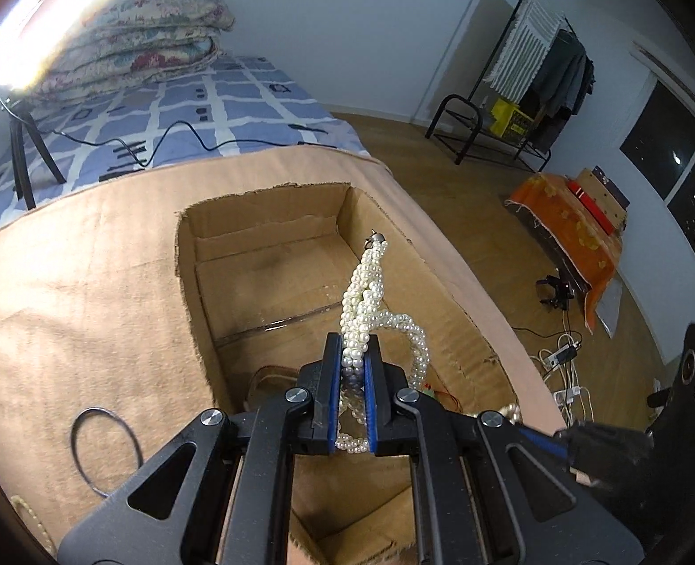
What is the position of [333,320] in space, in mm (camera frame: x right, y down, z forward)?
(-12, 32, 228)

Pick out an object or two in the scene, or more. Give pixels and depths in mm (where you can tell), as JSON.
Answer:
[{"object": "twisted pearl necklace", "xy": [371, 299]}, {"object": "open cardboard box", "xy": [260, 241], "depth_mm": 244}]

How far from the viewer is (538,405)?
24.3 centimetres

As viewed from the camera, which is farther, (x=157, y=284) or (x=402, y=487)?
(x=157, y=284)

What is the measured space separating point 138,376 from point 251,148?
1.181ft

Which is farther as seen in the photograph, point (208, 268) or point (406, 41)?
point (406, 41)

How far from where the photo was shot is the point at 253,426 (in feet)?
0.219

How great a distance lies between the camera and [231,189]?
28.8cm

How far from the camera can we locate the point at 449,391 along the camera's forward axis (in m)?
0.210

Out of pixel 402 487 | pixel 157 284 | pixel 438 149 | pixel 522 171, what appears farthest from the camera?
pixel 522 171

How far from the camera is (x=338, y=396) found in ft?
0.274

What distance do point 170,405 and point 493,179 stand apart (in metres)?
1.941

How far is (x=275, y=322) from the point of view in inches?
8.30

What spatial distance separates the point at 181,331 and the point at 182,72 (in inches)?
34.03

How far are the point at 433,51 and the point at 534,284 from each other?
5.151 ft

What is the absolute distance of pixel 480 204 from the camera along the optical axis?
4.031 ft

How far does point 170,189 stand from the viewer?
260mm

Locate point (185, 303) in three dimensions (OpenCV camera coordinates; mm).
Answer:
(-91, 13, 135)
